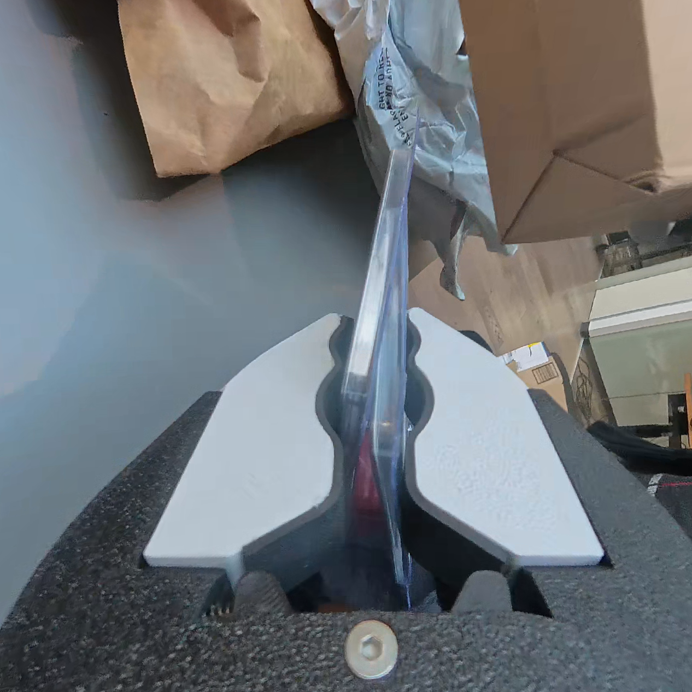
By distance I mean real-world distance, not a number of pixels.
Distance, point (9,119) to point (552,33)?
9.7 inches

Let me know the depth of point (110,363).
9.1 inches

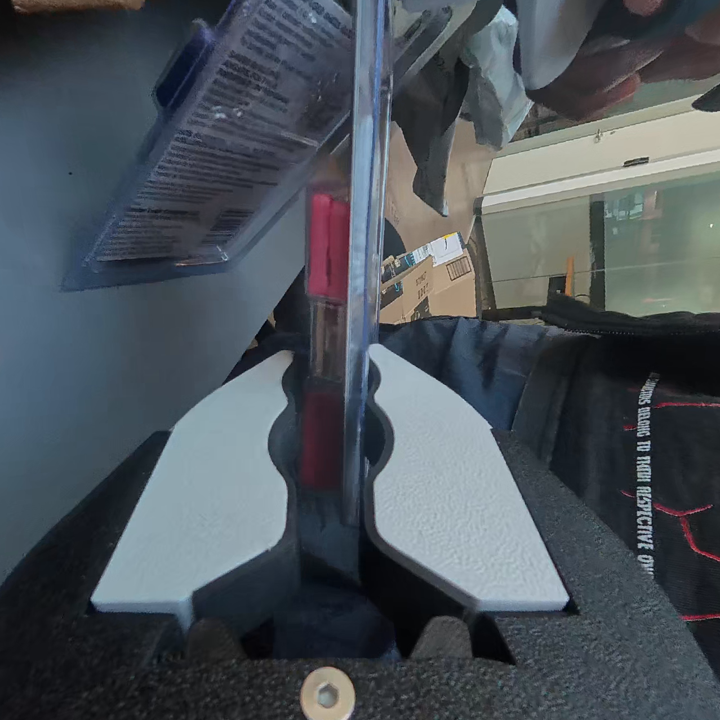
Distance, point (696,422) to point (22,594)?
8.7 inches

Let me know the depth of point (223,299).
8.7 inches

